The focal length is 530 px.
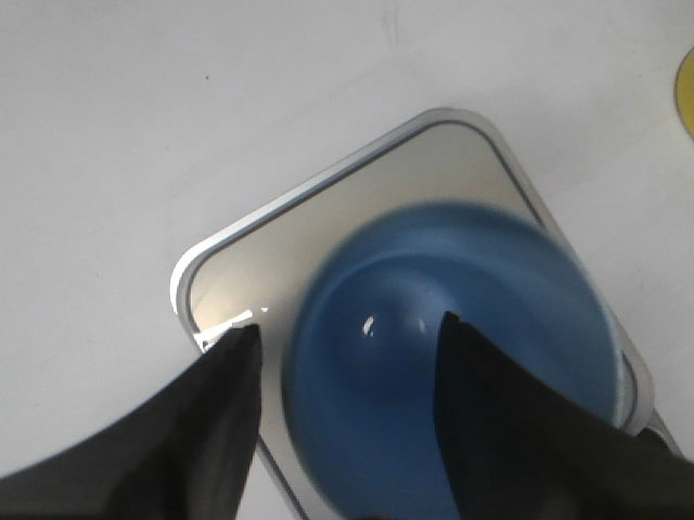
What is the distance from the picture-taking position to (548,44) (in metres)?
0.259

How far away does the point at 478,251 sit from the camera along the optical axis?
165 millimetres

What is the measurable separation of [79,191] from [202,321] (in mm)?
89

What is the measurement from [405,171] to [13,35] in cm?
18.5

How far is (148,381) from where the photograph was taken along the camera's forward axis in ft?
0.741

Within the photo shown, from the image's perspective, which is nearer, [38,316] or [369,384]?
[369,384]

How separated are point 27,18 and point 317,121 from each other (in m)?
0.137

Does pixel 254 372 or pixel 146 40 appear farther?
pixel 146 40

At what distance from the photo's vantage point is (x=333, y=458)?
128mm

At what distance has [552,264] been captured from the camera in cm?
17.4

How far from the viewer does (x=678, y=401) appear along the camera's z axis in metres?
0.242

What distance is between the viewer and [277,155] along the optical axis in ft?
0.790

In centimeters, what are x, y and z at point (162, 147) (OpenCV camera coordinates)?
(-8.3, -3.9, 23.7)

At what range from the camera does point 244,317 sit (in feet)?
0.647

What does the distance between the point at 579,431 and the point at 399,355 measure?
122 mm

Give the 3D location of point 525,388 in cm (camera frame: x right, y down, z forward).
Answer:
(3.0, 2.5, 8.9)

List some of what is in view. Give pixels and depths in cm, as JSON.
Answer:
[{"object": "scale", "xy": [325, 228], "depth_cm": 20.2}, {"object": "cup", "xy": [466, 281], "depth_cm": 17.0}]

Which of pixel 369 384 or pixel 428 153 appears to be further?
pixel 428 153
